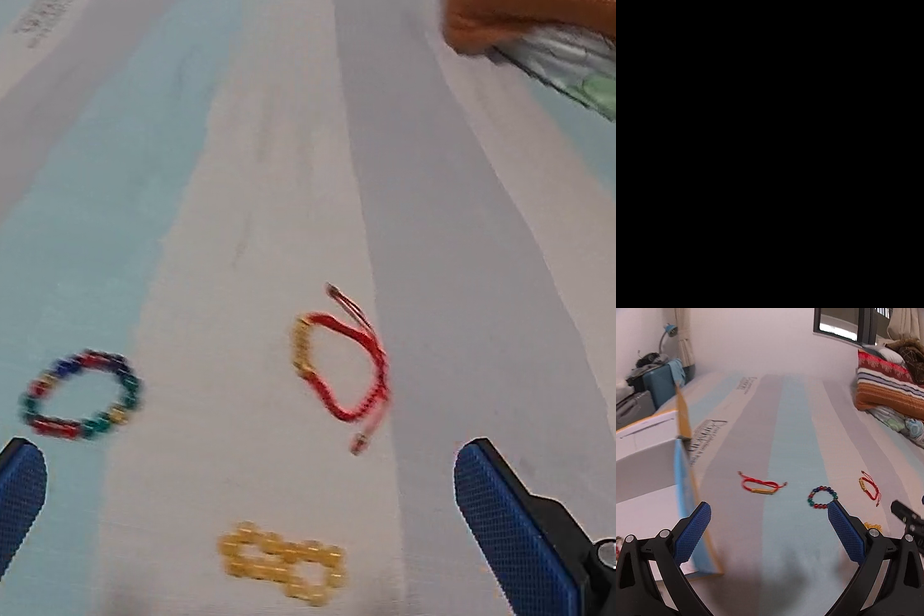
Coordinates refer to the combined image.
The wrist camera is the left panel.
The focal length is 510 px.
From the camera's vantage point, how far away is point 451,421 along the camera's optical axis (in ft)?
0.917

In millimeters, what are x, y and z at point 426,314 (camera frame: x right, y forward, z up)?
(79, 333, -5)

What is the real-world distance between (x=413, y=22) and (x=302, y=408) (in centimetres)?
75.1

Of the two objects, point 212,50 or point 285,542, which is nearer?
point 285,542

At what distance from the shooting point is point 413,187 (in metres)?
0.441

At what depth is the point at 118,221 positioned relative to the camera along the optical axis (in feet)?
1.235

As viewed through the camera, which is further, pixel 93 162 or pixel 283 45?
pixel 283 45

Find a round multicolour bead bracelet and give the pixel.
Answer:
[80, 396]

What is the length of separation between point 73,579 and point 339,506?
13.7 centimetres

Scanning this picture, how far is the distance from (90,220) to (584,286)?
1.317 feet

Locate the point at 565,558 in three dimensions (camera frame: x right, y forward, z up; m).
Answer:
(0.044, 0.070, -0.041)

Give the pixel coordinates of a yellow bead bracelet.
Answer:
(284, 563)

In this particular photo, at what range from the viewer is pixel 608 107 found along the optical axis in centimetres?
63.9

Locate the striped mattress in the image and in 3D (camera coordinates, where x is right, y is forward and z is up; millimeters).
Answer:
(158, 139), at (-145, 469, 167)

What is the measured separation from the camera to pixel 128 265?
13.52 inches

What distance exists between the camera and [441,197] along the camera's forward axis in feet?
1.425

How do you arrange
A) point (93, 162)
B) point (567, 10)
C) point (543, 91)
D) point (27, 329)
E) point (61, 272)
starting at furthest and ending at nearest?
point (543, 91) → point (567, 10) → point (93, 162) → point (61, 272) → point (27, 329)

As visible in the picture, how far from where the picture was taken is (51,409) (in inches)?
10.18

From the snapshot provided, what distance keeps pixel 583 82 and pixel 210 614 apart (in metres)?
0.808

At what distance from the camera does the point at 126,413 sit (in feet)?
0.864
